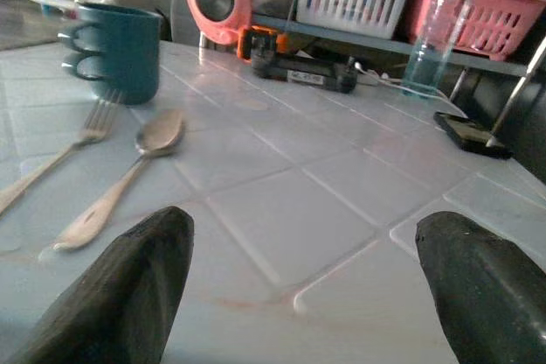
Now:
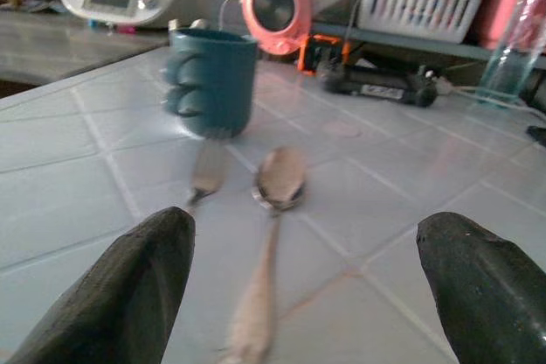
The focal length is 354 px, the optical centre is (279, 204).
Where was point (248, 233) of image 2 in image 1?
[118, 169]
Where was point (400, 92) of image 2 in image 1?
[322, 78]
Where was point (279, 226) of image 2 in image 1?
[146, 166]
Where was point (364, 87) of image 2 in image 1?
[289, 72]
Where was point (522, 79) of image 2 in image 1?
[438, 72]
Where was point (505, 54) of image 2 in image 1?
[422, 49]
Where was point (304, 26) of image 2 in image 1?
[244, 18]
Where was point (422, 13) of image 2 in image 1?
[353, 9]
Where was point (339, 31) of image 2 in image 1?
[279, 23]
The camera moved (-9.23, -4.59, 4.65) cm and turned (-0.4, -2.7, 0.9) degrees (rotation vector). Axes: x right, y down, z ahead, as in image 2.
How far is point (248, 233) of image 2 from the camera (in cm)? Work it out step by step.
In image 1: (118, 169)
Lens distortion: small
Without the rotation = (118, 169) rotated by (0.4, 2.7, -0.9) degrees = (137, 170)
Shift in x = 137 - 248 = -111 px
Pixels from centre = 137 - 279 = -142 px
Depth = (focal length * move right - pixels from centre * move ahead) / shift = (354 * (-9.23) - (-142) * 4.65) / (-111) = (-3267.42 - (-660.3)) / (-111) = -2607.12 / (-111) = 23.5 cm
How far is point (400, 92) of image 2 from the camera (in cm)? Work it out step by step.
In image 1: (322, 78)
Lens distortion: small
Without the rotation = (322, 78) rotated by (0.4, 2.7, -0.9) degrees = (337, 74)
Shift in x = 337 - 400 = -63 px
Pixels from centre = 337 - 279 = 58 px
Depth = (focal length * move right - pixels from centre * move ahead) / shift = (354 * (-9.23) - 58 * 4.65) / (-63) = (-3267.42 - 269.7) / (-63) = -3537.12 / (-63) = 56.1 cm
